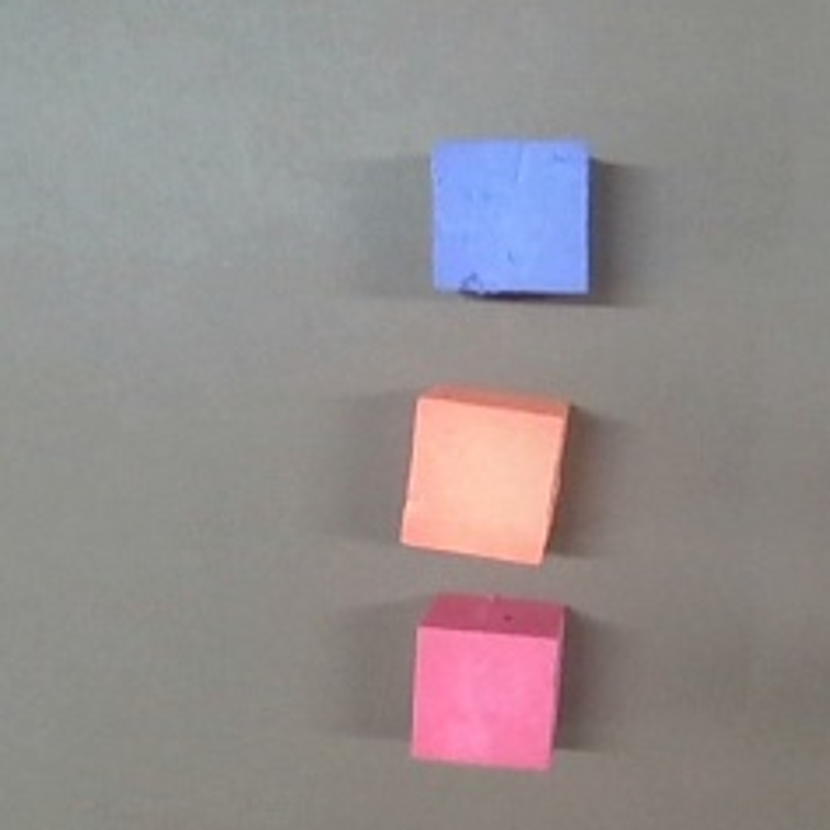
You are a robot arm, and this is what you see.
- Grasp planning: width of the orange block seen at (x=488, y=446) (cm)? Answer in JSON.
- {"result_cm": 6.1}
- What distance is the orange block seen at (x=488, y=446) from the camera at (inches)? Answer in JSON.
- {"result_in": 22.1}
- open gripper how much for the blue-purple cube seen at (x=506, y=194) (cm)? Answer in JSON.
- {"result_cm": 6.0}
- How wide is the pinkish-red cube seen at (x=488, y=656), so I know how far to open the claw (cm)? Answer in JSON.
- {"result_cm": 6.1}
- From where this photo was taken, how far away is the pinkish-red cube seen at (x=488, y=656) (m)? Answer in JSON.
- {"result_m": 0.576}
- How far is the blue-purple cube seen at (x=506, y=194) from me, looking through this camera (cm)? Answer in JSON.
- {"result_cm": 54.1}
